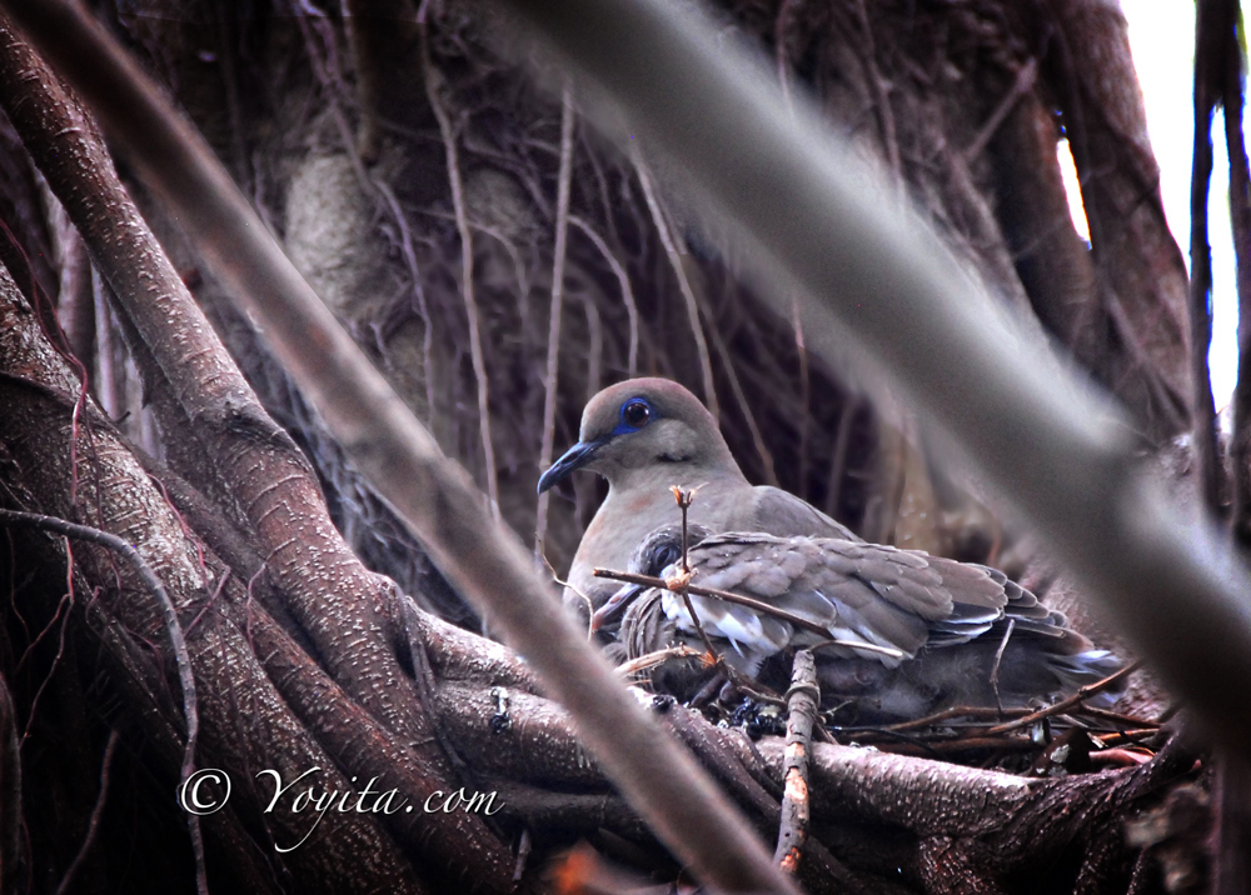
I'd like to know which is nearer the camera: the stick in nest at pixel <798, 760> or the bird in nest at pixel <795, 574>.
stick in nest

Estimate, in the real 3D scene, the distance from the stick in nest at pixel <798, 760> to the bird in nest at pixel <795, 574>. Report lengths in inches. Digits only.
4.3

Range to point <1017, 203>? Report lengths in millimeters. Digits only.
904

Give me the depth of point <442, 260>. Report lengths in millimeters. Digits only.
807

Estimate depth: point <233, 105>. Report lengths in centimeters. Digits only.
80.0

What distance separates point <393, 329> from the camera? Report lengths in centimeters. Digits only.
79.2

